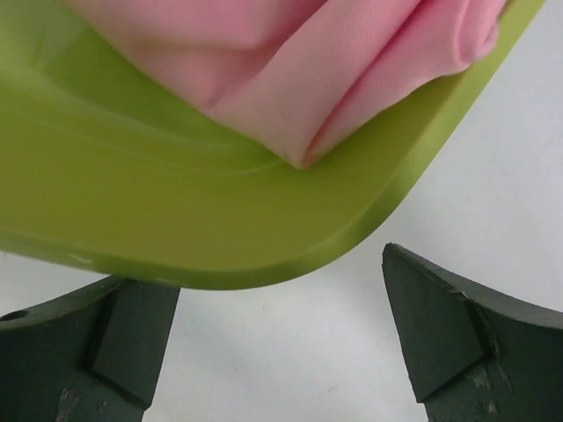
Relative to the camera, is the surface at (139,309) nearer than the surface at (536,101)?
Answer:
yes
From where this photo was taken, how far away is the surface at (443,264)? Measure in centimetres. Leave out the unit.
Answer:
21.1
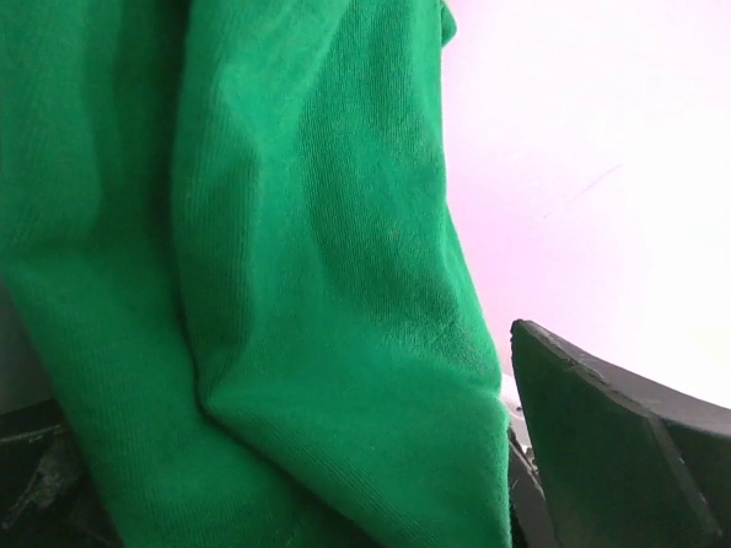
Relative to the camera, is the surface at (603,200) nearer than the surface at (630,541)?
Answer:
no
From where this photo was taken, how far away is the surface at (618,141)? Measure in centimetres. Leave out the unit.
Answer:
64.1
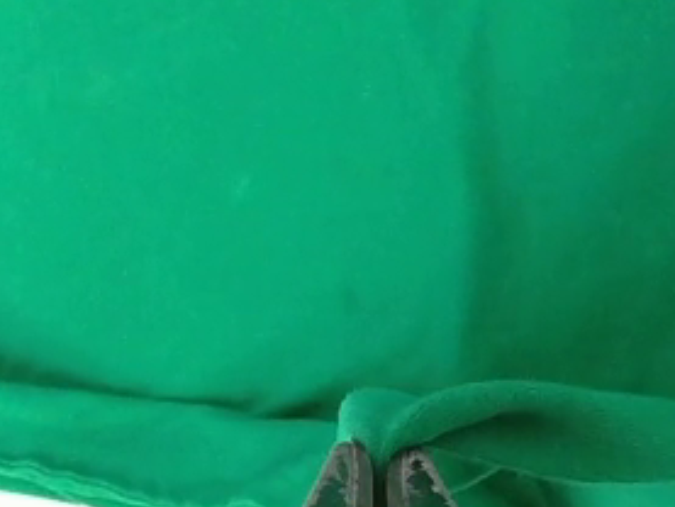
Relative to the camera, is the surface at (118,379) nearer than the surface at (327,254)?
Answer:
no
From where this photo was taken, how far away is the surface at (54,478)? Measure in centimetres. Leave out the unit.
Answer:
44.2
